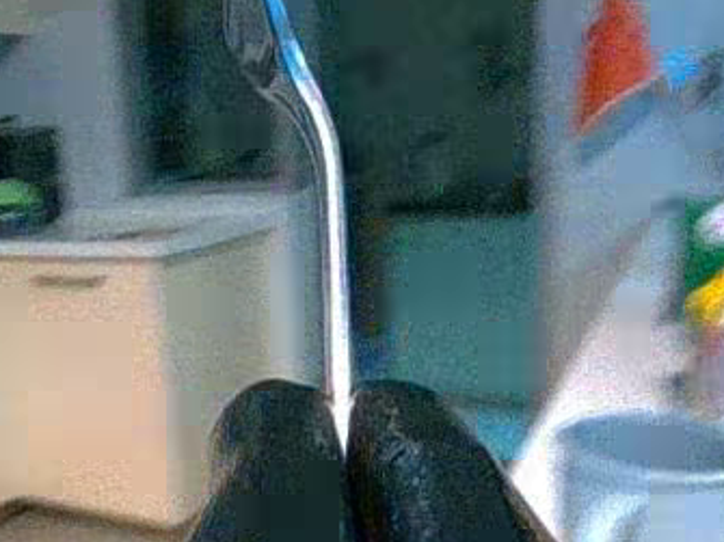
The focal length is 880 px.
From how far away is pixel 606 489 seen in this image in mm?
344

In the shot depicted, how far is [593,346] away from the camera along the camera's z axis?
32.99 inches

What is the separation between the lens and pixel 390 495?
72 millimetres

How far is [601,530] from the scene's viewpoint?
1.097 ft

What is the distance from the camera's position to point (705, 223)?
0.57m

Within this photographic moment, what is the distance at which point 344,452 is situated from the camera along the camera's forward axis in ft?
0.29

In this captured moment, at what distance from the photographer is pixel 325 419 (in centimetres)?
8.9

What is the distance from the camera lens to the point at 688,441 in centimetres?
39.1
